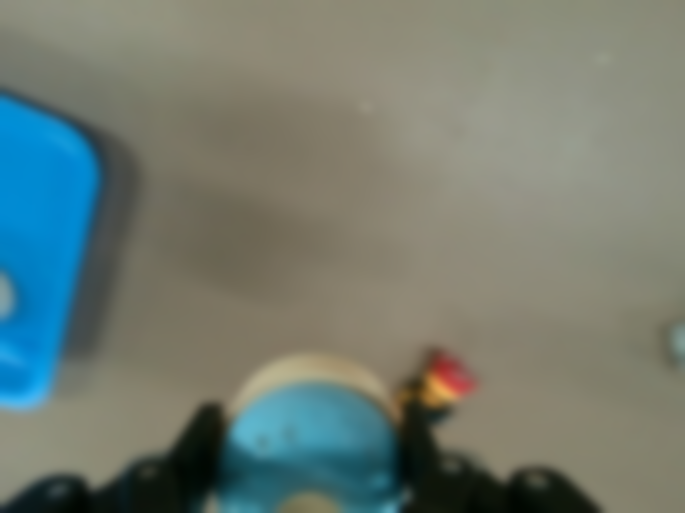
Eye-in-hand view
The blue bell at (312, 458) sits 11.9 centimeters from the camera.
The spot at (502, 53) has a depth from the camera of 31.0 centimeters.
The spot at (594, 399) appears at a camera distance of 38.4 centimeters.
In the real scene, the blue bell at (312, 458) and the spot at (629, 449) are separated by 40.1 centimeters, point to point.
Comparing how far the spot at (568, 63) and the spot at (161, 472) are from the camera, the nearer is the spot at (161, 472).
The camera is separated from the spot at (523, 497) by 9.8 centimeters.
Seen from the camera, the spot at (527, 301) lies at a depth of 36.2 centimeters.
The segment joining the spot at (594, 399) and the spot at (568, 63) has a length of 27.6 centimeters.
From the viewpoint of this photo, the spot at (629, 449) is 39.6 centimeters away.
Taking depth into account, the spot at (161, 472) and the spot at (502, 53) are 32.1 centimeters apart.
